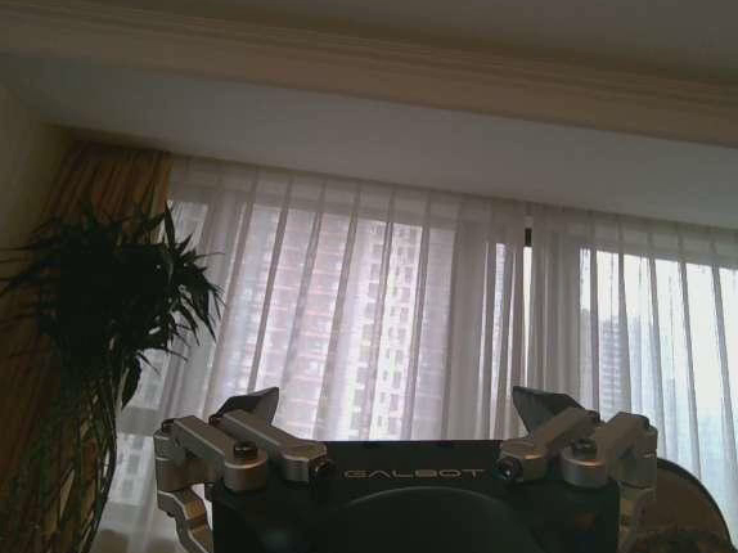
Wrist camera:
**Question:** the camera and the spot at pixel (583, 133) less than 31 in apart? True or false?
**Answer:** False

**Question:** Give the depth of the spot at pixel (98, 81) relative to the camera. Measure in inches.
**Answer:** Approx. 79.1 in

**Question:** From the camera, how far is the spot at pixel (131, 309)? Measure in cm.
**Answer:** Approx. 172.0 cm

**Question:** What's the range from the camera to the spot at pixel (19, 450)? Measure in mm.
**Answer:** Approx. 2113 mm

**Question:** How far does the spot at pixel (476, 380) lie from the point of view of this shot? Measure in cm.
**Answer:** Approx. 246.5 cm

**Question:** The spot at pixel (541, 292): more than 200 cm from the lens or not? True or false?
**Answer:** True

